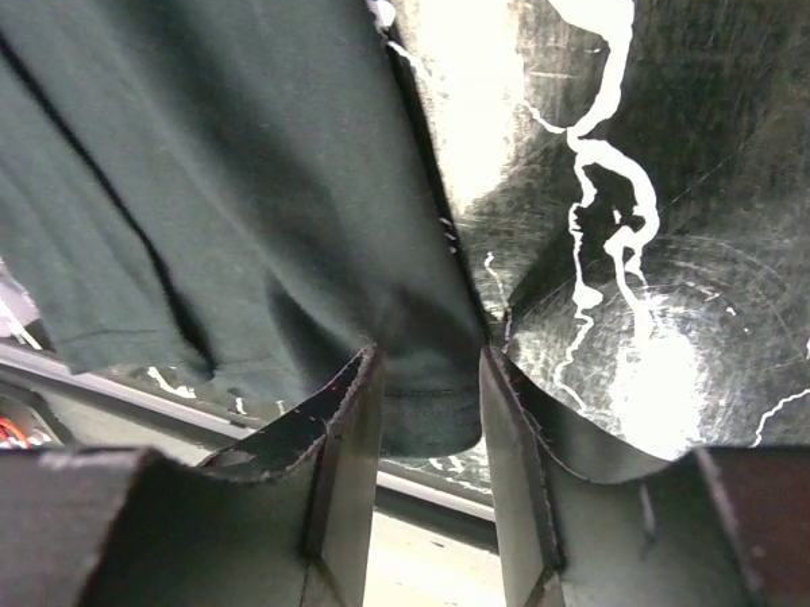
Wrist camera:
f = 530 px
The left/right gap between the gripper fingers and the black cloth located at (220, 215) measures 69 millimetres to the left.
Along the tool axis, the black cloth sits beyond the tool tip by 48 millimetres.
